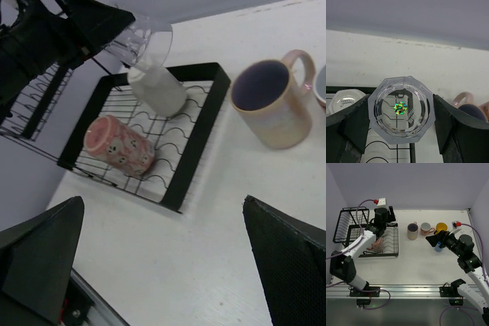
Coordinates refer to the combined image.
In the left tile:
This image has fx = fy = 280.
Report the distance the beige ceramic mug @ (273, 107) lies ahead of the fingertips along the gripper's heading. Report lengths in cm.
about 19.5 cm
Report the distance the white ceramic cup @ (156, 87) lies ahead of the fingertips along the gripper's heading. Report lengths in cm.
about 36.7 cm
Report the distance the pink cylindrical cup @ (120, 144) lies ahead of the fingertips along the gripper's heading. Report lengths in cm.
about 26.5 cm
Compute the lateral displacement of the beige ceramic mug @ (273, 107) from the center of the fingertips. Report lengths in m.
right by 0.139 m
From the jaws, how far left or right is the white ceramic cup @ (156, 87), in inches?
left by 0.6 in
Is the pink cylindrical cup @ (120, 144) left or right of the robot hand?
left
